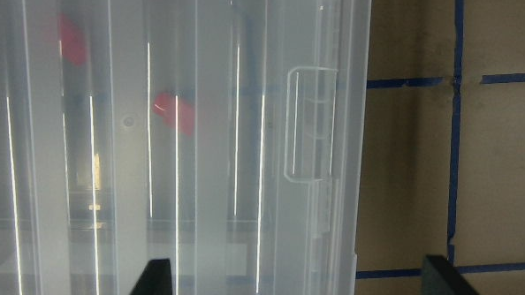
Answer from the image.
The estimated depth of the red block at (178, 104) from the camera is 0.306 m.
To face the red block at (178, 104) head-on, the hand should translate 0.077 m to the left and 0.055 m up.
